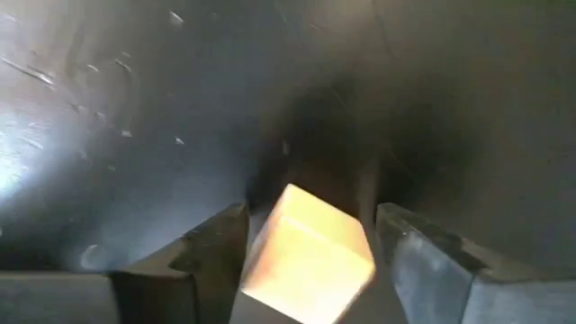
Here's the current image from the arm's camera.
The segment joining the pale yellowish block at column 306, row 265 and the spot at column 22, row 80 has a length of 121 mm.
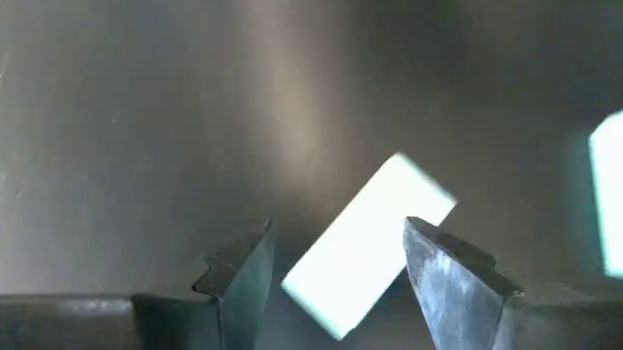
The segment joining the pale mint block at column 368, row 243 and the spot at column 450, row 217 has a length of 36 mm.
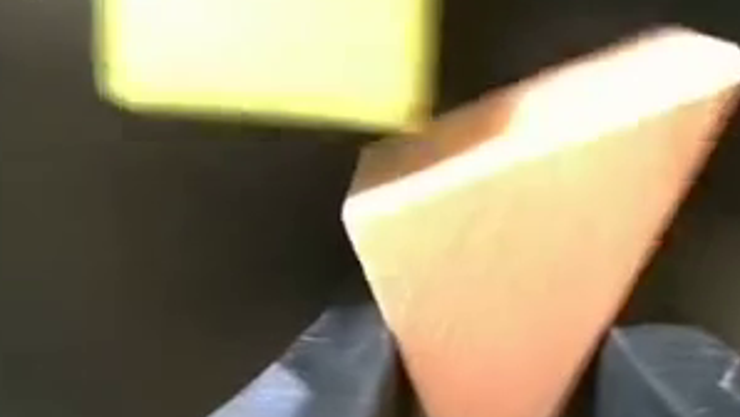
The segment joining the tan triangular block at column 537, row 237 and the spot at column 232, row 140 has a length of 50 mm.
